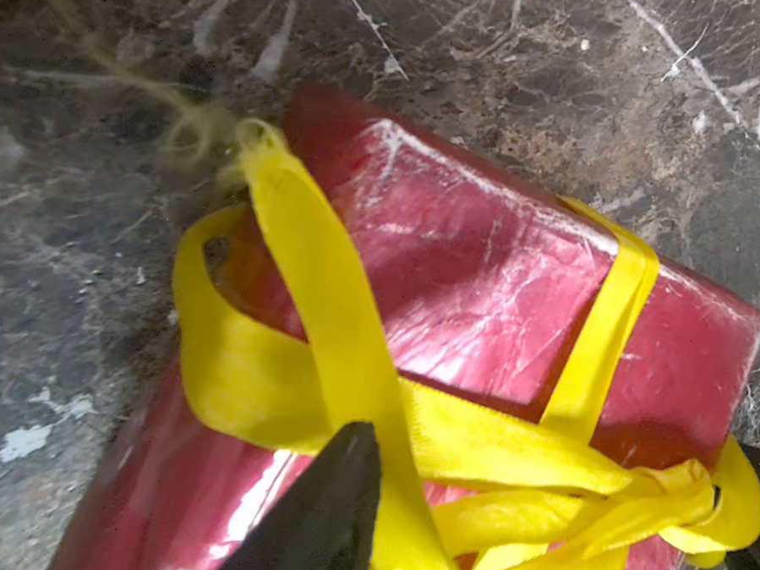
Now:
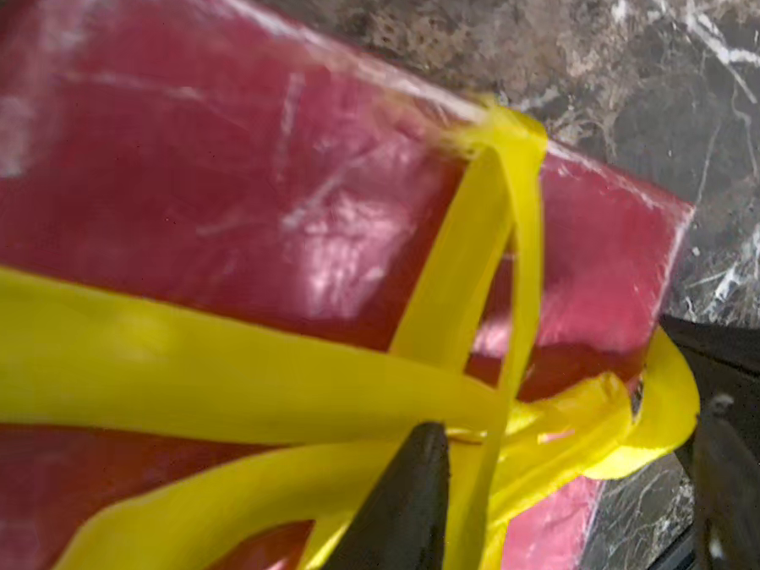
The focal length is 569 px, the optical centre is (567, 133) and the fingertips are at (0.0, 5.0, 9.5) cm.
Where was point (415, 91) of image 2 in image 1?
[570, 230]
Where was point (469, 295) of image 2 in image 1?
[598, 383]
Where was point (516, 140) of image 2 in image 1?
[637, 267]
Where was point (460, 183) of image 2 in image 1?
[596, 298]
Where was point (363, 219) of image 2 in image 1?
[531, 324]
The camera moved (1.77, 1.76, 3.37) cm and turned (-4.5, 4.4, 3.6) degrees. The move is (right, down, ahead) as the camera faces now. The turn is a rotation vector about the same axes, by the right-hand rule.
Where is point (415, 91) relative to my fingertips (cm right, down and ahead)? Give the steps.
Same point in image 1: (570, 230)
Lens distortion: small
Corrected for the turn = (570, 230) rotated by (4.5, -4.4, -3.6) degrees = (531, 186)
Disparity in x = 531 - 415 = 116 px
Pixels from centre = 531 - 567 = -36 px
Depth = (focal length · move right - pixels from centre · move ahead) / disparity = (569 · 1.77 - (-36) · 3.37) / 116 = (1007.13 - (-121.32)) / 116 = 1128.45 / 116 = 9.7 cm
Right of the camera = (x - centre x) · depth / focal length = (415 - 567) · 9.7 / 569 = -2.6 cm
Down from the camera = (y - centre y) · depth / focal length = (91 - 133) · 9.7 / 569 = -0.7 cm
From the fingertips = (right, down, depth) - fingertips = (-2.6, -0.7, 9.7) - (0.0, 5.0, 9.5) = (-2.6, -5.7, 0.2) cm
Would the fingertips close on that exact spot? no
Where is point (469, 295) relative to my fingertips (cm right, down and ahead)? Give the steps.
Same point in image 1: (598, 383)
Lens distortion: small
Corrected for the turn = (598, 383) rotated by (4.5, -4.4, -3.6) degrees = (568, 330)
Disparity in x = 568 - 469 = 99 px
Pixels from centre = 568 - 567 = 1 px
Depth = (focal length · move right - pixels from centre · move ahead) / disparity = (569 · 1.77 - 1 · 3.37) / 99 = (1007.13 - 3.37) / 99 = 1003.76 / 99 = 10.1 cm
Right of the camera ≈ -1.8 cm
Down from the camera ≈ 2.7 cm
From the fingertips = (right, down, depth) - fingertips = (-1.8, 2.7, 10.1) - (0.0, 5.0, 9.5) = (-1.8, -2.3, 0.6) cm
Would the fingertips close on that exact spot? no
